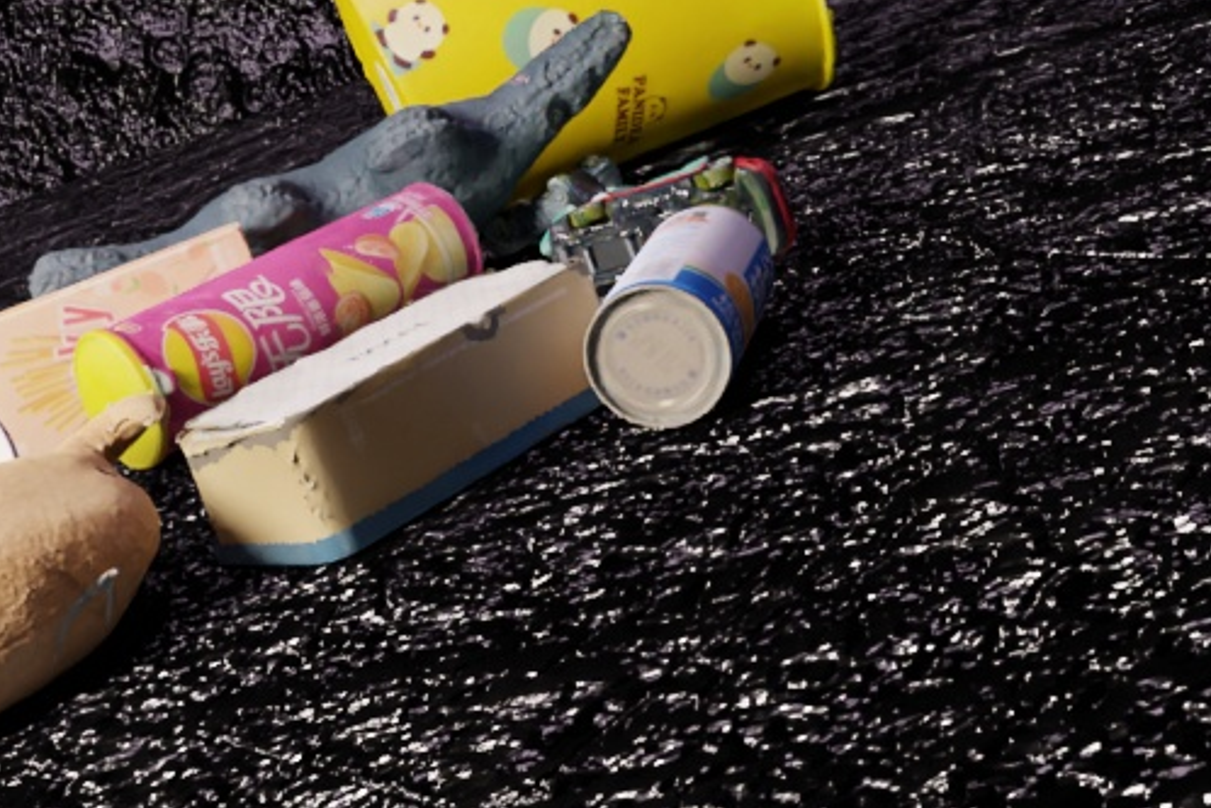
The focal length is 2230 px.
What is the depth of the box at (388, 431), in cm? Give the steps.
Opposite edges: (206, 515), (597, 308)
Actual span ≈ 16.8 cm
Span in pixels = √((597 - 206)² + (515 - 308)²) = 442 px
Distance = focal length × actual span / span in pixels = 2230 × 16.8 / 442 = 84.8 cm
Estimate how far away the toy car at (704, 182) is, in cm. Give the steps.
Opposite edges: (543, 246), (787, 199)
Actual span ≈ 11.2 cm
Span in pixels = √((787 - 543)² + (246 - 199)²) = 248 px
Distance = focal length × actual span / span in pixels = 2230 × 11.2 / 248 = 100.7 cm
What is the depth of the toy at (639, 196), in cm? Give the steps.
Opposite edges: (543, 254), (709, 157)
Actual span ≈ 10.1 cm
Span in pixels = √((709 - 543)² + (254 - 157)²) = 192 px
Distance = focal length × actual span / span in pixels = 2230 × 10.1 / 192 = 117.3 cm
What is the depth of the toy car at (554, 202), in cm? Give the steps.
Opposite edges: (486, 252), (617, 165)
Actual span ≈ 8.8 cm
Span in pixels = √((617 - 486)² + (252 - 165)²) = 157 px
Distance = focal length × actual span / span in pixels = 2230 × 8.8 / 157 = 125.0 cm
